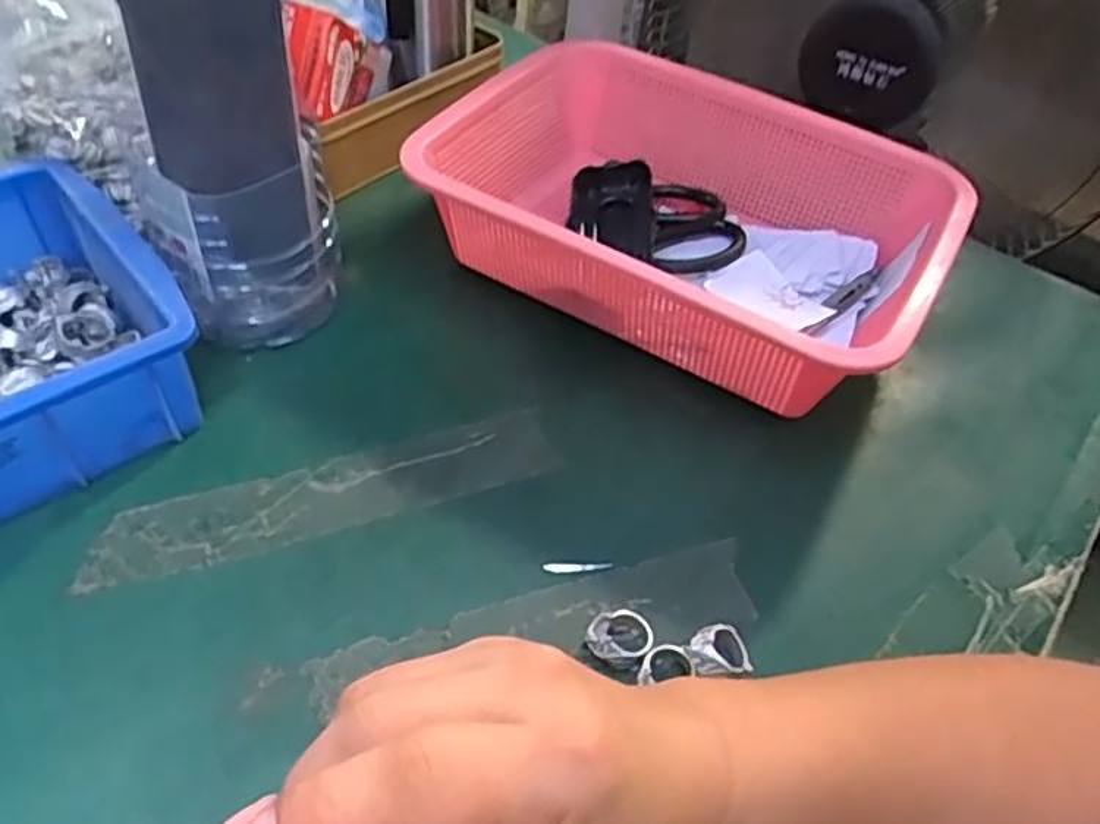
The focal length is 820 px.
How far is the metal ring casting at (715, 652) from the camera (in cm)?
35.9
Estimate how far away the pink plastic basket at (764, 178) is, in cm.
51.7
